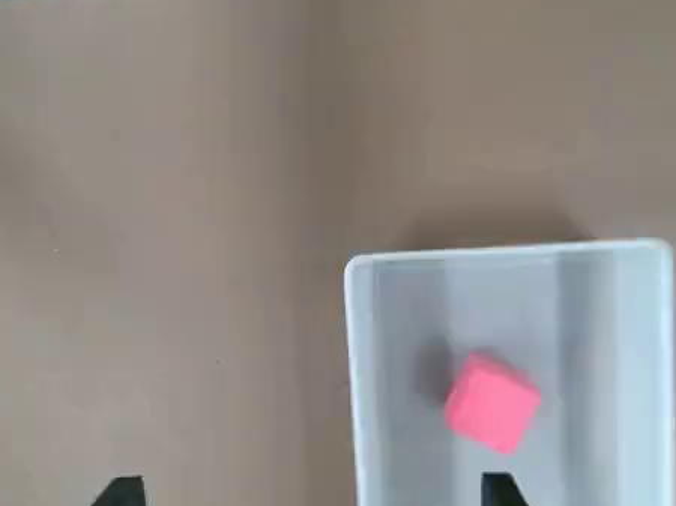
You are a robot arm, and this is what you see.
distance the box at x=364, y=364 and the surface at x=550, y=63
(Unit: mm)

313 millimetres.

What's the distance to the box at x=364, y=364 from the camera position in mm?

480 millimetres.

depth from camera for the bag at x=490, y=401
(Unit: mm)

475 millimetres.

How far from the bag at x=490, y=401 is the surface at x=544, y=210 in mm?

179 millimetres.

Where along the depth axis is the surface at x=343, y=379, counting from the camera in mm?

557 millimetres.

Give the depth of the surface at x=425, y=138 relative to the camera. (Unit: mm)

538 millimetres.

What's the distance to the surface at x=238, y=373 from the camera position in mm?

572 millimetres.

